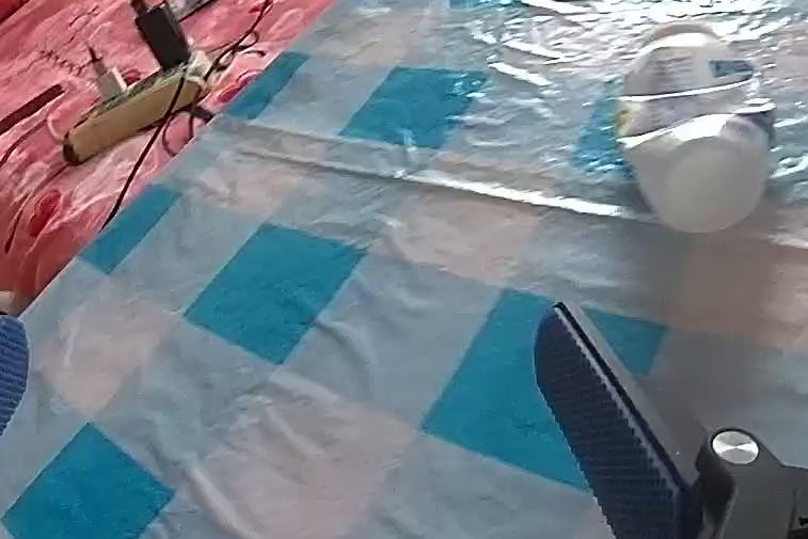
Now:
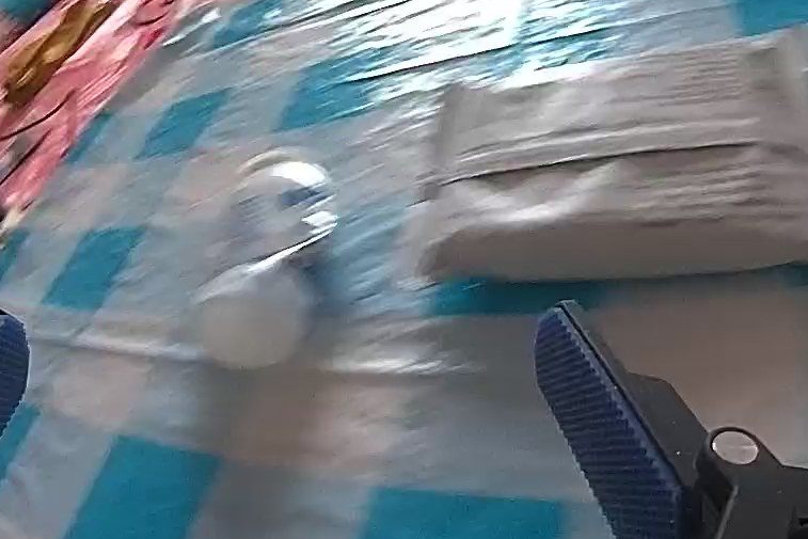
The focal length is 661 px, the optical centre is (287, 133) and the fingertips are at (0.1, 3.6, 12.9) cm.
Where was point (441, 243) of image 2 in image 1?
out of view
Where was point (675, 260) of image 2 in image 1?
out of view
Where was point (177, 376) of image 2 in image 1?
[579, 233]
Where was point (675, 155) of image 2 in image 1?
out of view
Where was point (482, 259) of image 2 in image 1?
out of view
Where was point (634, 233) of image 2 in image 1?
out of view
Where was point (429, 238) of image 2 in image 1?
out of view
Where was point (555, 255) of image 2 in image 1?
out of view
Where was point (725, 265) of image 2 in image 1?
out of view
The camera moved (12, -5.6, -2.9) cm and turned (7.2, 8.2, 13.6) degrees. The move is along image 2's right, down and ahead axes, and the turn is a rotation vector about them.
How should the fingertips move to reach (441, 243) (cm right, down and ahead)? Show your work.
In image 1: out of view, so can't triangulate
Depth: about 19.2 cm
Right of the camera: about 4.6 cm
Down from the camera: about 3.3 cm
Offset = (right, down, depth) - fingertips = (4.6, 3.3, 19.2) - (0.1, 3.6, 12.9) = (4.5, -0.3, 6.3) cm
Between the fingers? no
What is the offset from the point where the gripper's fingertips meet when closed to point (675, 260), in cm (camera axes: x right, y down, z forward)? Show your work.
In image 1: out of view, so can't triangulate
Depth: about 15.4 cm
Right of the camera: about 10.5 cm
Down from the camera: about 3.4 cm
Offset = (right, down, depth) - fingertips = (10.5, 3.4, 15.4) - (0.1, 3.6, 12.9) = (10.4, -0.2, 2.5) cm
Between the fingers? no
